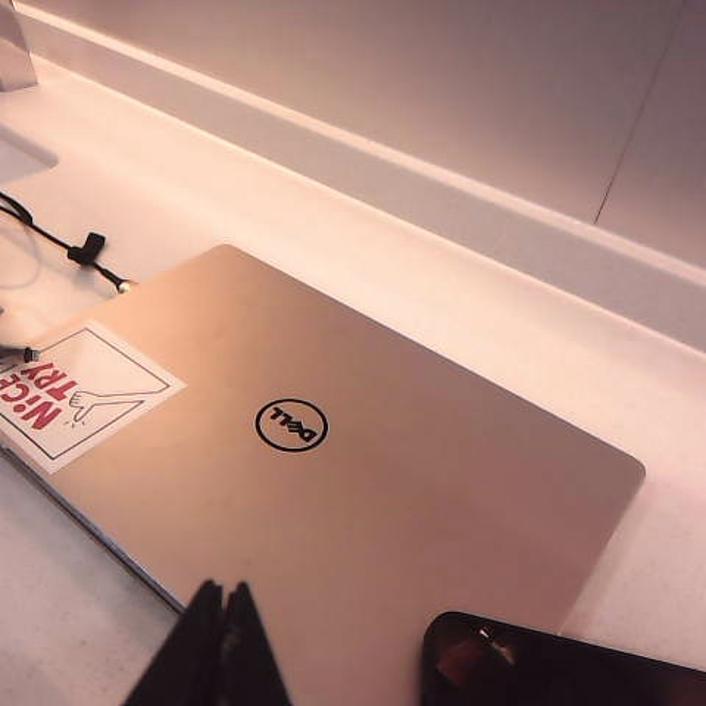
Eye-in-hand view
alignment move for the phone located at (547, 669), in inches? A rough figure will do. right 4, then down 7
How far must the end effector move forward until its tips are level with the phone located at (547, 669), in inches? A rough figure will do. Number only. 4
